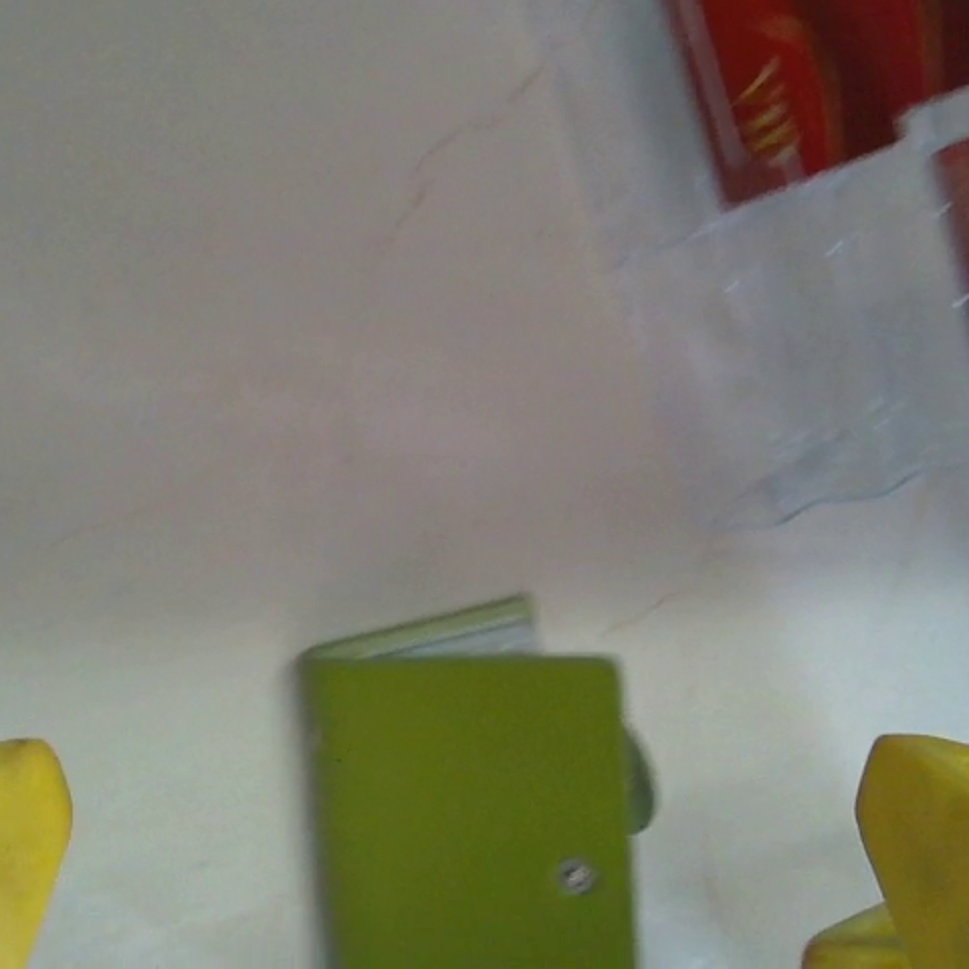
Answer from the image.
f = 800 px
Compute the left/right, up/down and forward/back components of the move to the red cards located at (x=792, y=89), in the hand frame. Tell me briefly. You'd move 10.1 centimeters right, 7.6 centimeters up and 19.7 centimeters forward.
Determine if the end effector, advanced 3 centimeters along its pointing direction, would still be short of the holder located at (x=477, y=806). yes
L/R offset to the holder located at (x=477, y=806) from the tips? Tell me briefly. For the holder located at (x=477, y=806): 0.5 centimeters right.
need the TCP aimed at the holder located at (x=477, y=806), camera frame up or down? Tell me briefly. Nudge it down.
